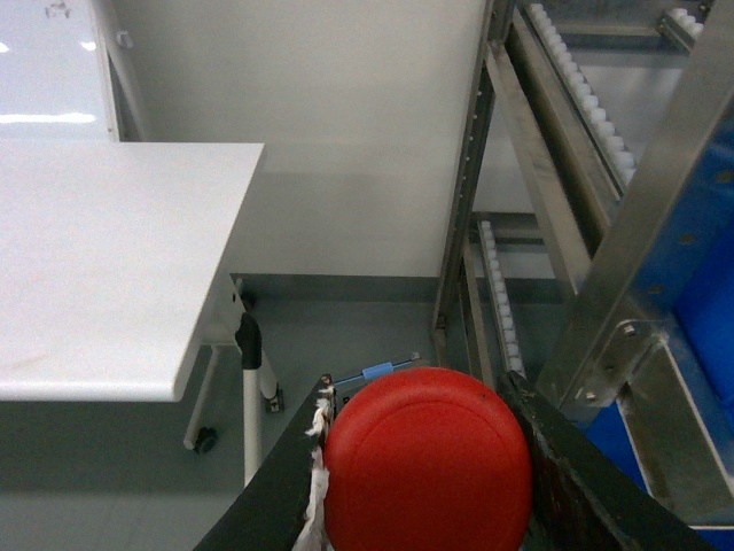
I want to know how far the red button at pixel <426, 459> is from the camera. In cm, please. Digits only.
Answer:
7.7
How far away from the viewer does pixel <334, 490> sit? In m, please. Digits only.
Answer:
0.077
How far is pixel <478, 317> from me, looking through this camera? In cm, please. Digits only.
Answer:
104.3
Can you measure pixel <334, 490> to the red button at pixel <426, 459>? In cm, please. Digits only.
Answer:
1.6
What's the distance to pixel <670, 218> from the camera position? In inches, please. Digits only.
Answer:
13.0
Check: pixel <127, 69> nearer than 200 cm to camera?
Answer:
Yes
